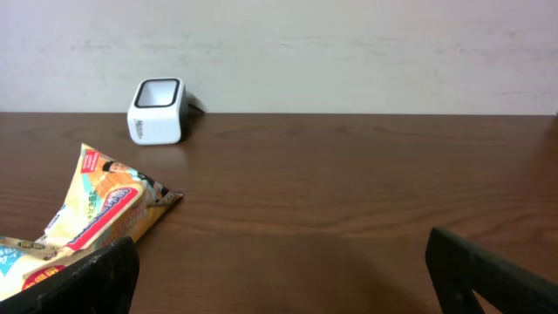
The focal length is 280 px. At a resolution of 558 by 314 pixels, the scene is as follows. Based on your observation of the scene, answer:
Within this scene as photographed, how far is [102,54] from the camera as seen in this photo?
0.560m

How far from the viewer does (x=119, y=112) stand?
0.624 metres

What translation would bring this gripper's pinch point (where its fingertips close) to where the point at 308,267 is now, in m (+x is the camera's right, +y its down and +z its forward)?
(0.032, 0.075, 0.184)

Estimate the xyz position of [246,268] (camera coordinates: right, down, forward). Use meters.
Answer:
(-0.030, 0.111, 0.280)

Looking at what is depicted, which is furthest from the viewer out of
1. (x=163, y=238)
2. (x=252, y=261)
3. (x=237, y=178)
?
(x=237, y=178)

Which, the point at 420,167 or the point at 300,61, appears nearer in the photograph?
the point at 420,167

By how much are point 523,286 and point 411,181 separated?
361 mm

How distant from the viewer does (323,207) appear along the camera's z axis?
0.352 meters

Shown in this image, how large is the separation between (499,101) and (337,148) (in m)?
0.372

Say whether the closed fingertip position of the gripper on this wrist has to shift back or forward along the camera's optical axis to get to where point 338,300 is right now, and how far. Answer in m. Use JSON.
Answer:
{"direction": "forward", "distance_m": 0.154}

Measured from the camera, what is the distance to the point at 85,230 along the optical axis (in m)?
0.270

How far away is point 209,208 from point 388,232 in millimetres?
213

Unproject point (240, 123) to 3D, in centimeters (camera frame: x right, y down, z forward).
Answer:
(-7.2, -6.4, 56.4)

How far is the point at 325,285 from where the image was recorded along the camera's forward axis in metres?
0.262

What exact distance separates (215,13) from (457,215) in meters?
0.495

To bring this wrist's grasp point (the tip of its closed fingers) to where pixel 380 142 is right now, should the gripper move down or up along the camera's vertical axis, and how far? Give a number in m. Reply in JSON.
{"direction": "up", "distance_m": 0.058}

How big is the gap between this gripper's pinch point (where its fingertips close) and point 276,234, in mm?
228

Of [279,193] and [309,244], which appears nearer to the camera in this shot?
[309,244]

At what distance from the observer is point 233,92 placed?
1.926ft

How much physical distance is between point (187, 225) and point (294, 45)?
378mm

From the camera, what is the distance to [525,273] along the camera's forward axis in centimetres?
6.3

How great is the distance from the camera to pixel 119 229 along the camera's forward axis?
0.943 ft

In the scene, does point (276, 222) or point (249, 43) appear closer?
point (276, 222)

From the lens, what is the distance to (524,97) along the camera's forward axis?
1.833 ft

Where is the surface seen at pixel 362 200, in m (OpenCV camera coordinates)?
(0.110, 0.057, 0.362)

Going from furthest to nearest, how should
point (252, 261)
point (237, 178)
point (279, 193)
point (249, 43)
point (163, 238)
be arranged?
1. point (249, 43)
2. point (237, 178)
3. point (279, 193)
4. point (163, 238)
5. point (252, 261)

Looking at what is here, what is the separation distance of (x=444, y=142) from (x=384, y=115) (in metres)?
0.133
